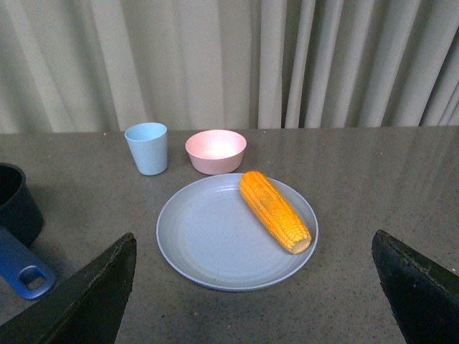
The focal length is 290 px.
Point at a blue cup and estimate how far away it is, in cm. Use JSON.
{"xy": [148, 159], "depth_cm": 52.9}
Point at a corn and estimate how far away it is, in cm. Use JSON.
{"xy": [267, 202], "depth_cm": 41.0}
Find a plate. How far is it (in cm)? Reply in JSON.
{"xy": [211, 236], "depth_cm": 41.1}
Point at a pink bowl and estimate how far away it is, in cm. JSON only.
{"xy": [216, 150], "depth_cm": 61.1}
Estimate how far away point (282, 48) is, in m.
0.601
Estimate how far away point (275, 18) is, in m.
0.568
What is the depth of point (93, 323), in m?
0.073
